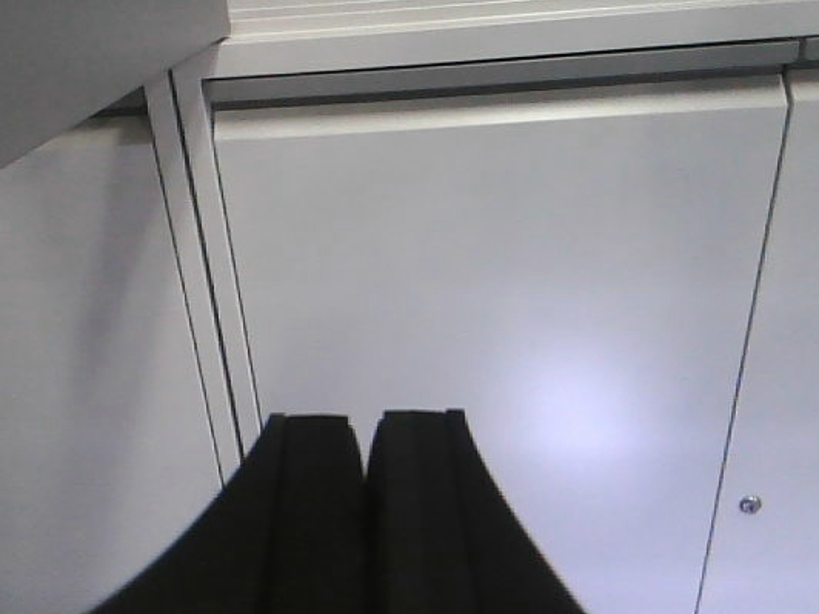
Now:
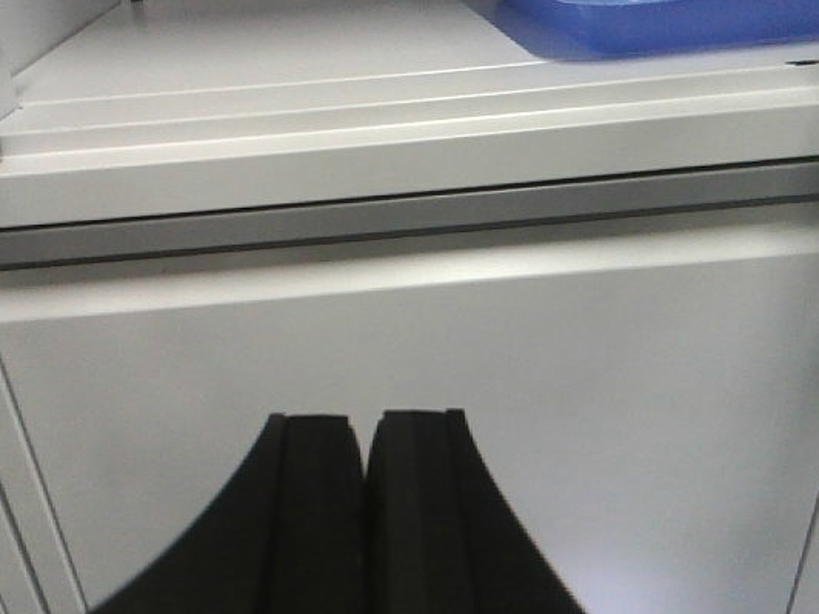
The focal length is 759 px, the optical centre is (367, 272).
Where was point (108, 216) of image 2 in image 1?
[293, 71]
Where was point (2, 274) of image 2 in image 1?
[221, 113]
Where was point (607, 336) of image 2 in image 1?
[603, 163]
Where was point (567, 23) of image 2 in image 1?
out of view
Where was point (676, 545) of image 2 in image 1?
[651, 325]
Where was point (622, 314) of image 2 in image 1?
[613, 148]
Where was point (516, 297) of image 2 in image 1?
[544, 134]
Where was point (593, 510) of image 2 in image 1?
[593, 294]
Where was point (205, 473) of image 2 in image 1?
[335, 255]
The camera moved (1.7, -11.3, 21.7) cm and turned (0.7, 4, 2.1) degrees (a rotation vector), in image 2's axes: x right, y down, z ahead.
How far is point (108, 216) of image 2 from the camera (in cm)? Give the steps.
Match in image 1: (293, 71)
Lens distortion: small
Without the rotation = (293, 71) rotated by (-0.7, -4, -2.1) degrees = (232, 83)
Parallax in y = 83 - 216 = -133 px
Pixels from centre = 83 - 272 = -189 px
Depth = (focal length * move down - pixels from centre * move ahead) / parallax = (759 * (-11.3) - (-189) * 21.7) / (-133) = (-8576.7 - (-4101.3)) / (-133) = -4475.4 / (-133) = 33.6 cm
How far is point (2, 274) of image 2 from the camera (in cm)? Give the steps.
Match in image 1: (221, 113)
Lens distortion: small
Without the rotation = (221, 113) rotated by (-0.7, -4, -2.1) degrees = (160, 127)
Parallax in x = 160 - 2 = 158 px
Pixels from centre = 160 - 367 = -207 px
Depth = (focal length * move right - pixels from centre * move ahead) / parallax = (759 * 1.7 - (-207) * 21.7) / 158 = (1290.3 - (-4491.9)) / 158 = 5782.2 / 158 = 36.6 cm
